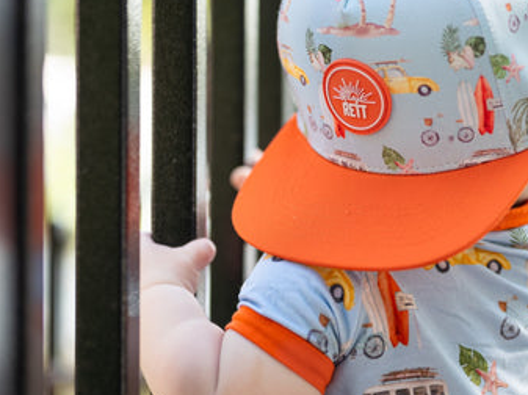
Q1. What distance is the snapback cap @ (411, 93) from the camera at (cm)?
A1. 89.2 cm

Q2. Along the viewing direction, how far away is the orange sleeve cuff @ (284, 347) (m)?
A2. 0.860 m

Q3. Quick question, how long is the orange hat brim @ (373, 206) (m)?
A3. 0.159 m

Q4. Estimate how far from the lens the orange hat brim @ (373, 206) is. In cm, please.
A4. 91.9 cm

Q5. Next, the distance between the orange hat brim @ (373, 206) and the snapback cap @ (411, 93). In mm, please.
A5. 70 mm

